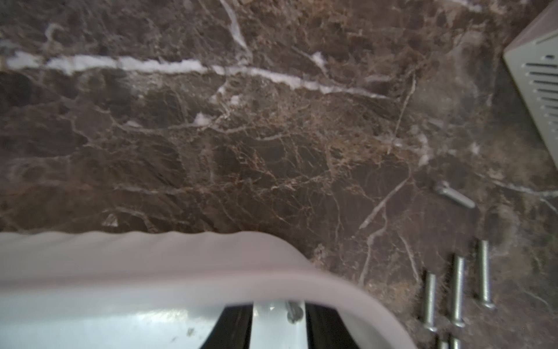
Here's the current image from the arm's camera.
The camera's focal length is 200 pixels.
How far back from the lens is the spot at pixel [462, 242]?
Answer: About 5.4 inches
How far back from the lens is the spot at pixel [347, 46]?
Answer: About 4.5 inches
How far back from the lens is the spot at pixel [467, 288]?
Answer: About 5.5 inches
